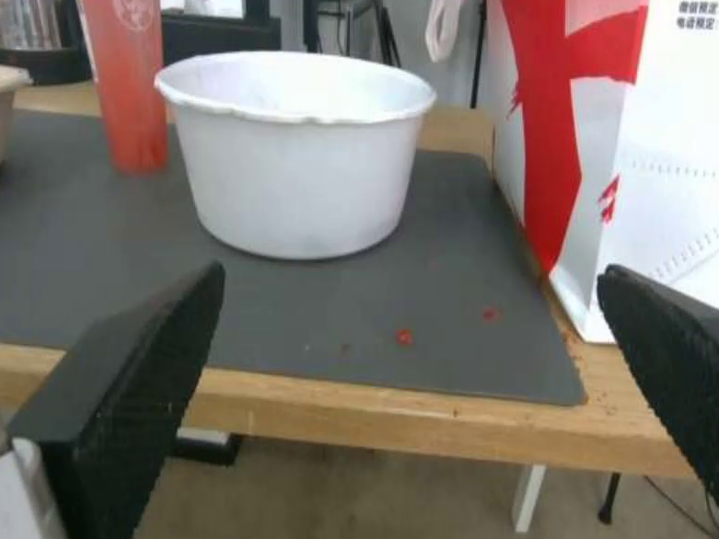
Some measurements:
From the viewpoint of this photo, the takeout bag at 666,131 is 25.3 centimetres away.
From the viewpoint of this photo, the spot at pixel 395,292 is 33.4 centimetres away.
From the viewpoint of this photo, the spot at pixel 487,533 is 117.6 centimetres away.
